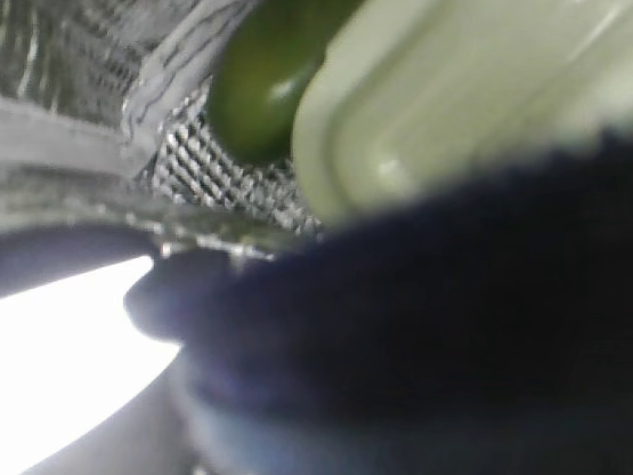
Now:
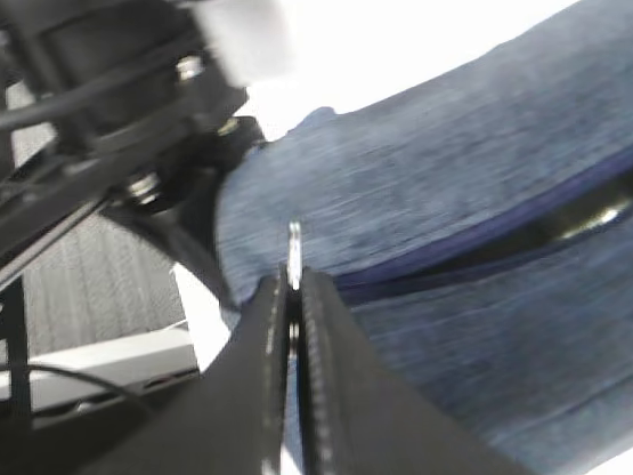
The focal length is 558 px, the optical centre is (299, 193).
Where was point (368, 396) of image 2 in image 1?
on the gripper
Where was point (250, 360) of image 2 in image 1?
on the gripper
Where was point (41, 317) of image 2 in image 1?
out of view
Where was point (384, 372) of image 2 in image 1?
on the gripper
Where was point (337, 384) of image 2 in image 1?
on the gripper
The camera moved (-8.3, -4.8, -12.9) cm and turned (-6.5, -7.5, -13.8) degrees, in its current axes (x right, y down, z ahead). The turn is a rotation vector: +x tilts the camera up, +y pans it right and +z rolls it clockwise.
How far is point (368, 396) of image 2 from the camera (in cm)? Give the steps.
Same point in image 1: it moves with the camera, so can't triangulate
Depth by eye ≈ 7.4 cm
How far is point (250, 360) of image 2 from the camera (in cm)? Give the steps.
Same point in image 1: it moves with the camera, so can't triangulate
Depth by eye ≈ 8.4 cm
